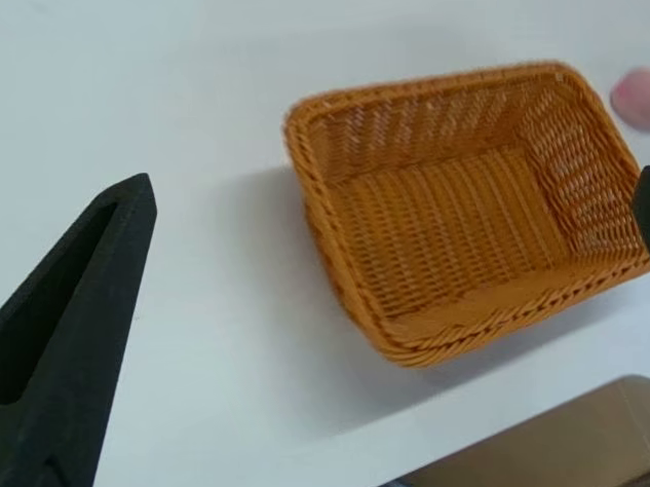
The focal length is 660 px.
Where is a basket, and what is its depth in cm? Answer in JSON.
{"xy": [457, 202], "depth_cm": 57.8}
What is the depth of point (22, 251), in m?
0.43
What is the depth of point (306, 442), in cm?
45.0
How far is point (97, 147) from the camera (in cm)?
48.2
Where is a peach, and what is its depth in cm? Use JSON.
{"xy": [646, 99], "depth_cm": 70.4}
